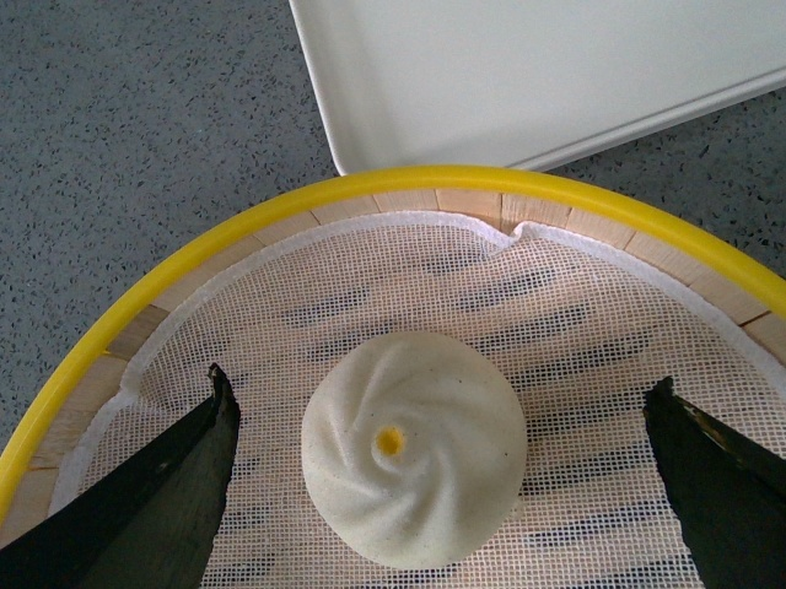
Tell me the sideways offset of the yellow-rimmed steamer basket seen at (x=743, y=295) relative to the end effector. I need it in cm.
7.0 cm right
How far away along the pointing direction is the yellow-rimmed steamer basket seen at (x=743, y=295) from the gripper fingertips (cm)?
1.7 cm
Up or down, going by the wrist camera, to point the end effector at the yellow-rimmed steamer basket seen at (x=743, y=295)?
up
